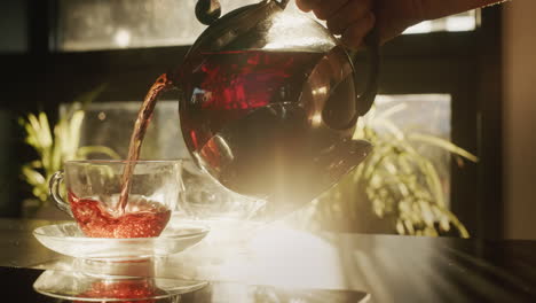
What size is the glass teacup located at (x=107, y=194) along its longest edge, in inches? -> That's around 4.1 inches.
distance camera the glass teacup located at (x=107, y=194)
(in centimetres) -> Somewhere near 77.8 centimetres.
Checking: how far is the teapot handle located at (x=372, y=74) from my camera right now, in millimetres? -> Somewhere near 694 millimetres.
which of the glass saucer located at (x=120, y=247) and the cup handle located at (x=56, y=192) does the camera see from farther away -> The cup handle is deeper.
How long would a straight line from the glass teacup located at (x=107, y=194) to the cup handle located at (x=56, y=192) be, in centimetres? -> That's roughly 7.5 centimetres.
